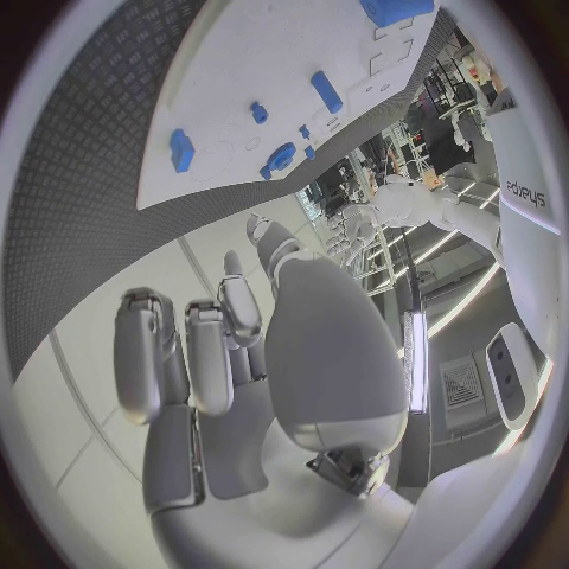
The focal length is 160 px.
Which is closest to the camera between the spot at pixel (221, 186) and the spot at pixel (301, 162)? Format: JSON
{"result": "spot at pixel (221, 186)"}
What's the depth of the spot at pixel (219, 253) in this frame? Use centimeters. Format: JSON
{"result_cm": 113.9}
How far off is the spot at pixel (300, 110) from whoever took this picture? Use centimeters. Format: JSON
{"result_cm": 17.6}
Which is nearest the camera out of the spot at pixel (300, 213) and the spot at pixel (345, 190)? Format: JSON
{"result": "spot at pixel (300, 213)"}
Please report the distance between the lens and the spot at pixel (272, 125). Use centimeters. Format: JSON
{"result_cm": 17.7}
Estimate the true distance between the spot at pixel (219, 253) and the spot at pixel (272, 125). Use centimeters. Format: JSON
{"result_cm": 105.4}
The spot at pixel (345, 190) from the spot at pixel (300, 213), distance? Use centimeters. Format: JSON
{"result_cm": 74.6}
